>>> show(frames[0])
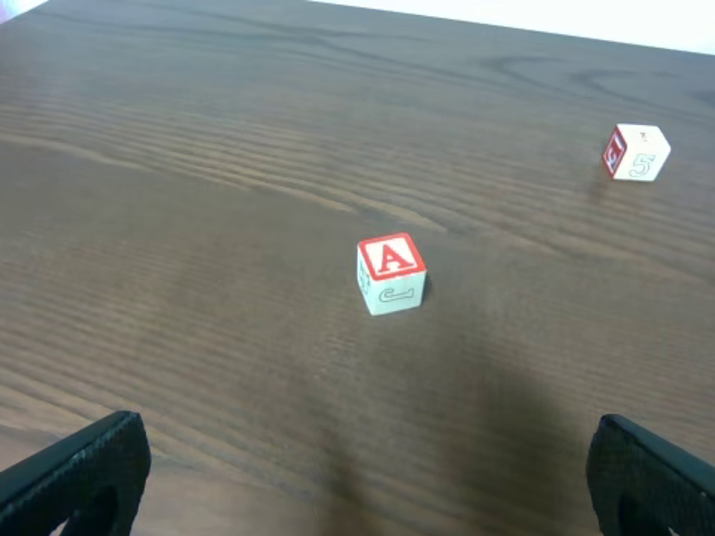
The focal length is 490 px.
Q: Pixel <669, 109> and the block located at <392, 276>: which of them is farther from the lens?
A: Pixel <669, 109>
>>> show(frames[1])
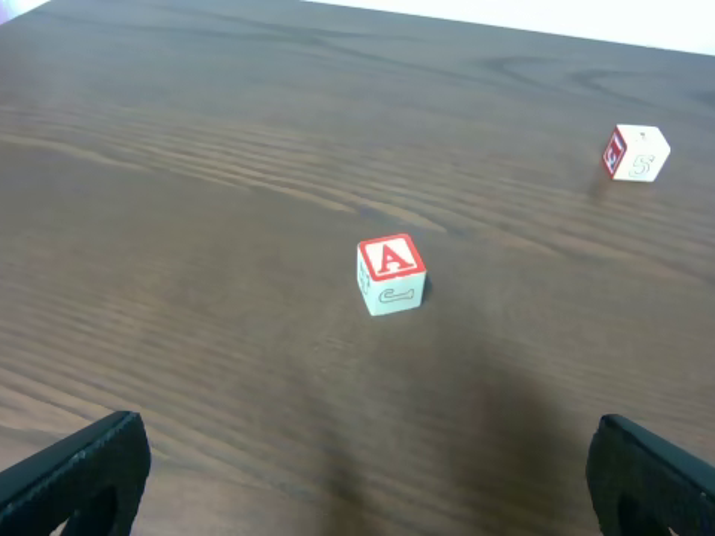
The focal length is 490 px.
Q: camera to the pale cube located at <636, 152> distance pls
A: Around 333 millimeters
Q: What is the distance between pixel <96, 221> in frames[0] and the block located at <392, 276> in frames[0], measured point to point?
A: Around 202 millimeters
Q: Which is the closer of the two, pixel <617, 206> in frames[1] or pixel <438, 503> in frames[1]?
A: Pixel <438, 503> in frames[1]
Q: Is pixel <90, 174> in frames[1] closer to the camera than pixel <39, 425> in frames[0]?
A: No
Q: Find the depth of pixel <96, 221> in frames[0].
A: Around 315 millimeters
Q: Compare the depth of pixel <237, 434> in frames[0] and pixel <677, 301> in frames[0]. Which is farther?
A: Pixel <677, 301> in frames[0]
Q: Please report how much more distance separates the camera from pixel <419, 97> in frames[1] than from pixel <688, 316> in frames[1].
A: Around 156 millimeters
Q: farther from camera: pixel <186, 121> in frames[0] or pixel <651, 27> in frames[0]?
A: Pixel <651, 27> in frames[0]
